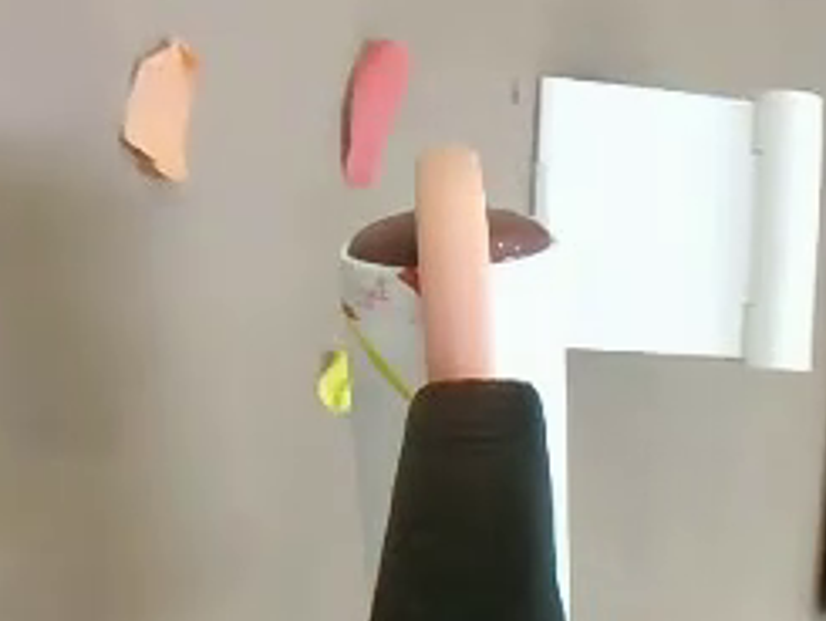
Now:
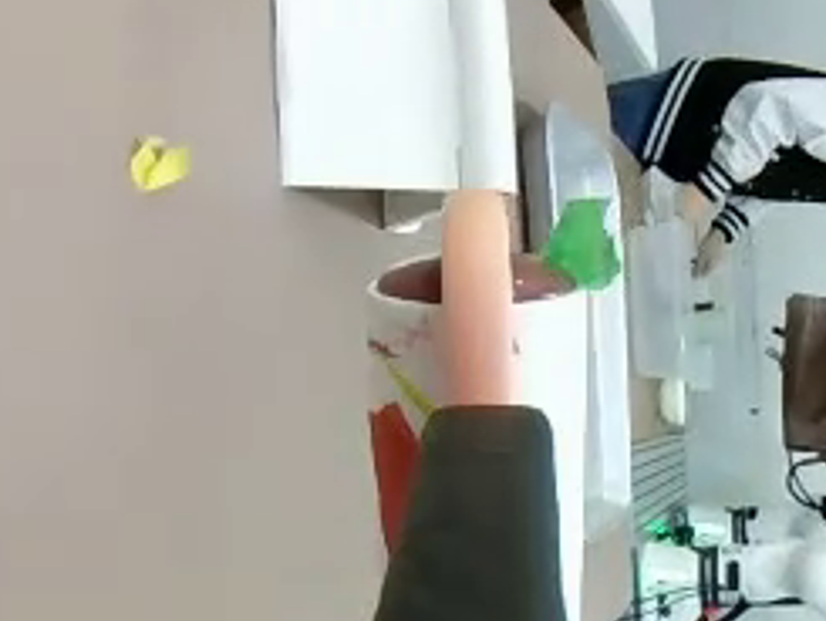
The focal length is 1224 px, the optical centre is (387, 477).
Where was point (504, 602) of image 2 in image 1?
on the gripper
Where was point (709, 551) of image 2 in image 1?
out of view
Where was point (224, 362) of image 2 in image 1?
hidden
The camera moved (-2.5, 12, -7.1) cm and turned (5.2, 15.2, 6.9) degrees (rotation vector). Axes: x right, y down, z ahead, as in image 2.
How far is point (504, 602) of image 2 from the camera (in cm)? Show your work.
In image 1: it moves with the camera, so can't triangulate
Depth by eye ≈ 11.4 cm
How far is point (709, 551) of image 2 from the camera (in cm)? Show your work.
In image 1: out of view, so can't triangulate
Depth by eye ≈ 255.5 cm
